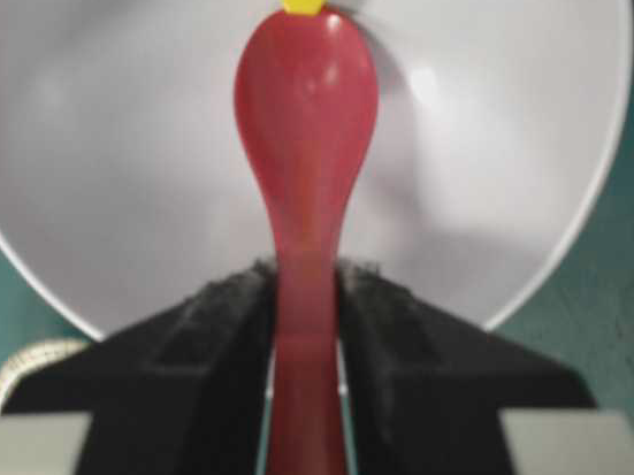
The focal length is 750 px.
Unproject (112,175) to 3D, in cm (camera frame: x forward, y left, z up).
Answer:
(20.8, 5.7, 1.7)

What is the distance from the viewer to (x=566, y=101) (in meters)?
0.168

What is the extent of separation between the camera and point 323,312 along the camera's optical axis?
0.160 meters

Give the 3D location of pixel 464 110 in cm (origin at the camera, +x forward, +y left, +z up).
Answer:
(20.1, -3.9, 3.4)

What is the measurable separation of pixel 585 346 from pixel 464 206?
81mm

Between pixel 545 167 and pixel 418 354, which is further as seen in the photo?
pixel 545 167

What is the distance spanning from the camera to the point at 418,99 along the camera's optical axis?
0.688 ft

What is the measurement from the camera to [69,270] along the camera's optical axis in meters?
0.192

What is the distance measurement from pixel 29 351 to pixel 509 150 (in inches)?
6.29

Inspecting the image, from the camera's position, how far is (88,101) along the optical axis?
0.674ft

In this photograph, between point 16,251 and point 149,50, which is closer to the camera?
point 16,251

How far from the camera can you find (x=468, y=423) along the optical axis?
0.255ft

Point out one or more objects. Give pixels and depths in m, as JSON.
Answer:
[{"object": "spoon", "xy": [307, 106], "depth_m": 0.180}, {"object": "bowl", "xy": [102, 129], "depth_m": 0.208}]

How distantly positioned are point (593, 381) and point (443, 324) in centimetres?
16.0

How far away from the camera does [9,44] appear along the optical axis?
0.185 m

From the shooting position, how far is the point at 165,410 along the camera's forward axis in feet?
0.255

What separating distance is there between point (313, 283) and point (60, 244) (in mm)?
73

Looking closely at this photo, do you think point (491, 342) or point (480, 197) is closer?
point (491, 342)
